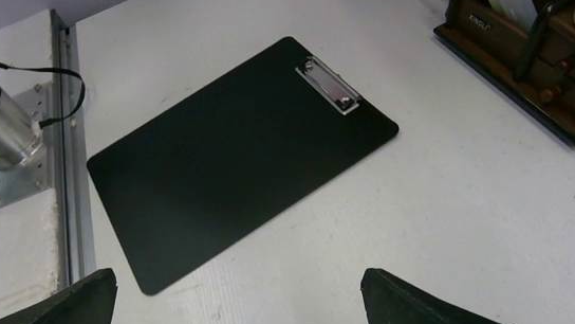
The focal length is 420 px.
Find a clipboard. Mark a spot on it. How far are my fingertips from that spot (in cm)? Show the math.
Where the fingertips would meet: pixel (237, 280), depth ≈ 14.9 cm
Clipboard: pixel (245, 147), depth ≈ 46.3 cm
Ahead = object depth - fingertip depth = 46.3 - 14.9 = 31.4 cm
Right of the fingertips ≈ 0.5 cm
Down from the fingertips ≈ -9.8 cm
Straight-line distance = √(ahead² + right² + down²) = √(31.4² + 0.5² + (-9.8)²) = 32.9 cm
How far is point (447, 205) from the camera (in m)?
0.37
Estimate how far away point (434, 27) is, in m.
0.48
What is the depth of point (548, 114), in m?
0.37
